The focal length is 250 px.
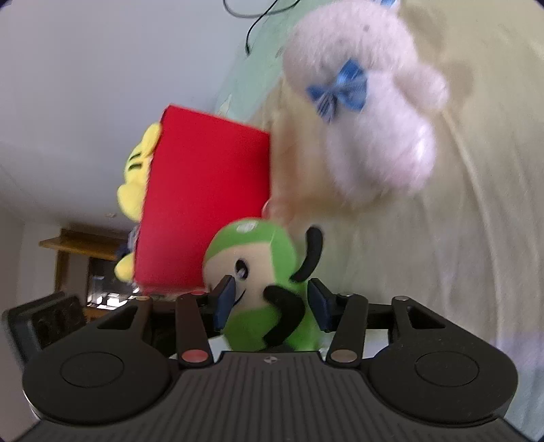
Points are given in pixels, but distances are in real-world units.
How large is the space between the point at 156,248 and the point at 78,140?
3.377ft

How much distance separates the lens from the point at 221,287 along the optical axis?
0.385ft

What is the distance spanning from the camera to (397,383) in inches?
1.70

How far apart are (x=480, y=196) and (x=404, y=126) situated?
4.7cm

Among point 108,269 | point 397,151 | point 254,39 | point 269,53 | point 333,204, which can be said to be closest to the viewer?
point 397,151

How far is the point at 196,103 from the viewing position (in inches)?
28.83

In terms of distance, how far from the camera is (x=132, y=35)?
0.44 metres

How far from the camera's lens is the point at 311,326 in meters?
0.13

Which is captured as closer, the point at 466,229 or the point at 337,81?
the point at 466,229

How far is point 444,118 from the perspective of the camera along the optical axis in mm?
102

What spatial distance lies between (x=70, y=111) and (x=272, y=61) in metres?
0.81

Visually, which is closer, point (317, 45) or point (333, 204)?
point (317, 45)

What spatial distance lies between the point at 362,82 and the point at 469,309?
0.11 metres

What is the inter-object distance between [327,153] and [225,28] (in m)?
0.56

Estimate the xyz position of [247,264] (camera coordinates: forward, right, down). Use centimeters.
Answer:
(14.1, -1.4, 2.5)

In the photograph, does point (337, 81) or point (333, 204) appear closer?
point (337, 81)

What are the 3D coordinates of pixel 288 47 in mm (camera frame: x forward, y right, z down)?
(122, 9, -100)

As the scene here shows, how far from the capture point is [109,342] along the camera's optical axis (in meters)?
0.05

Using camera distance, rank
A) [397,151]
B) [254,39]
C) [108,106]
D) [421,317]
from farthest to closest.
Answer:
[108,106], [254,39], [397,151], [421,317]

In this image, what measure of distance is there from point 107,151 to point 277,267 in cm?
113.6

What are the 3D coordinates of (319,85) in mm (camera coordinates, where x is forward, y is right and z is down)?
(121, 25, -73)

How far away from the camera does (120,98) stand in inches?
25.75

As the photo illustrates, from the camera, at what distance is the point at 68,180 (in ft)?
3.71
